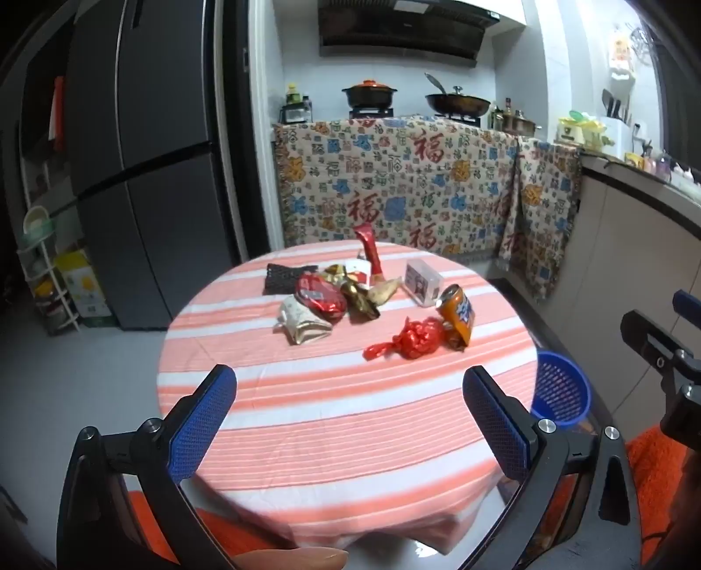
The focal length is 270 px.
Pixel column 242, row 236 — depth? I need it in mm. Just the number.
930

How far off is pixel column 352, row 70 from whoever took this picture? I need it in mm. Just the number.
1121

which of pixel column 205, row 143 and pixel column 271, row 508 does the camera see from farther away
pixel column 205, row 143

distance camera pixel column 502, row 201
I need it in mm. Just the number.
992

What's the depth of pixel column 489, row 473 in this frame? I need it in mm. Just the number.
224

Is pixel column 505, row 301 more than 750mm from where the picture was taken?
No

